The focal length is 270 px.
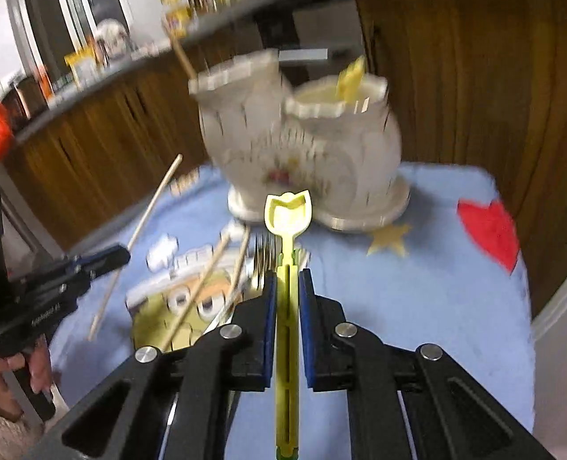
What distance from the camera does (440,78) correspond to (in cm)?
30.5

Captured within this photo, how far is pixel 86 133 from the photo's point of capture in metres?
1.008

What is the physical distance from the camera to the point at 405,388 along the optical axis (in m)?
0.065

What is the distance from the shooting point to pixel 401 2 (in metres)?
0.264

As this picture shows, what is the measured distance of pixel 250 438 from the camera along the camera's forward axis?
13.5 cm

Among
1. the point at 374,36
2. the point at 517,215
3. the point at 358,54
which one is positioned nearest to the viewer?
the point at 517,215

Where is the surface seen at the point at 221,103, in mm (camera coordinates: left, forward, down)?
(48, 192, -98)

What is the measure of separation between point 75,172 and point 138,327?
1301 millimetres

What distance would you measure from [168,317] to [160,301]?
0.024 metres

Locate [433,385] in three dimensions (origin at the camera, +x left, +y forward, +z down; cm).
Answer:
(-3.8, 5.5, 4.1)

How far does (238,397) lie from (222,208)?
21.8 centimetres

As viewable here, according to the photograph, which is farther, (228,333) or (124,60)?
(124,60)

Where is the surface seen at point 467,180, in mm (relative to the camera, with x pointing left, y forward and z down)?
(-200, 243, -51)

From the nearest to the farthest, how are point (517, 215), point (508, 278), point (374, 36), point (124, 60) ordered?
1. point (508, 278)
2. point (517, 215)
3. point (374, 36)
4. point (124, 60)

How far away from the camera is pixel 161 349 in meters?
0.197

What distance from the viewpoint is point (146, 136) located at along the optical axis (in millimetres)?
1190

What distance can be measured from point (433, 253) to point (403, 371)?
0.159 m

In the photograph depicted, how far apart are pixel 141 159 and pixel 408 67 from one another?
1293 millimetres

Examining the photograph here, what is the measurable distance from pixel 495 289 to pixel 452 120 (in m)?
0.290

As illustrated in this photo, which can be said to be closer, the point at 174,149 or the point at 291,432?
the point at 291,432

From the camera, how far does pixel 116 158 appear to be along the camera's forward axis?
1.157 m

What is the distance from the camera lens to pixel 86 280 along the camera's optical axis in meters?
0.167

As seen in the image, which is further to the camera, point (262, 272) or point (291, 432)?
point (262, 272)
